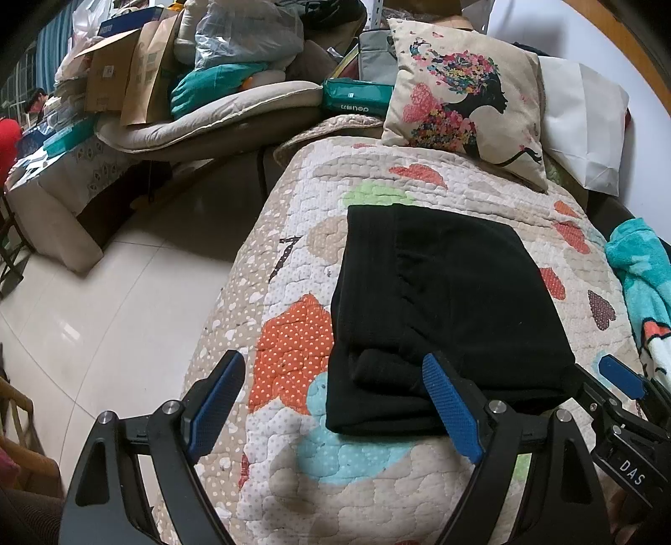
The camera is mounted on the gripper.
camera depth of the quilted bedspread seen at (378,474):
0.126m
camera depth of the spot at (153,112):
0.428m
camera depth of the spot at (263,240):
0.287m
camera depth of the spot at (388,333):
0.141m
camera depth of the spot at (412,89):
0.378m
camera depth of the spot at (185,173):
1.068m
